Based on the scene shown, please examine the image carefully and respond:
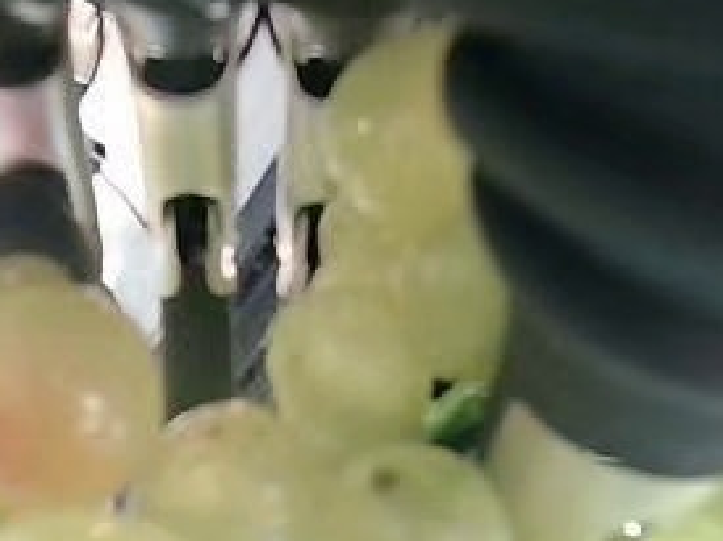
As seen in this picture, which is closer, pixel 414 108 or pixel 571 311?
pixel 571 311

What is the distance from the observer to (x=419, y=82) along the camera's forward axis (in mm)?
85

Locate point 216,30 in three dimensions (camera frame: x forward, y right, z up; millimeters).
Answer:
(118, -20, 31)

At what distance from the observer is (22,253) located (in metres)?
0.085

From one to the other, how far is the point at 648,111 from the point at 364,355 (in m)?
0.036

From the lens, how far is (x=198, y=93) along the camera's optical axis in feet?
0.419

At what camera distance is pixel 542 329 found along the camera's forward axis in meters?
0.066

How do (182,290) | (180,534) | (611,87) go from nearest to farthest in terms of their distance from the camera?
(611,87), (180,534), (182,290)

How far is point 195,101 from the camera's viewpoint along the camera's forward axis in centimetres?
12.9

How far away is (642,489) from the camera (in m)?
0.072

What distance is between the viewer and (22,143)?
0.338ft

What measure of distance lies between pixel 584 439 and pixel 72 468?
0.151 feet

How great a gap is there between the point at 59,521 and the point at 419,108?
5.2cm

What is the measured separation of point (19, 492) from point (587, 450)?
0.168 feet

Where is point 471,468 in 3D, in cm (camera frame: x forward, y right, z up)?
(7.9, 1.0, -1.9)

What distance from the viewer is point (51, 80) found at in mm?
103

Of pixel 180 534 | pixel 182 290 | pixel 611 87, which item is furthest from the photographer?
pixel 182 290

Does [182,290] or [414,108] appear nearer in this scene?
[414,108]

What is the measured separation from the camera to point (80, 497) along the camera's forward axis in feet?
0.244

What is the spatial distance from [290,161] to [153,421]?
46 mm

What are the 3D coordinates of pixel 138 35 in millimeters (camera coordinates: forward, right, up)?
(117, -31, 31)

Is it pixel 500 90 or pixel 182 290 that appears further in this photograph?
pixel 182 290
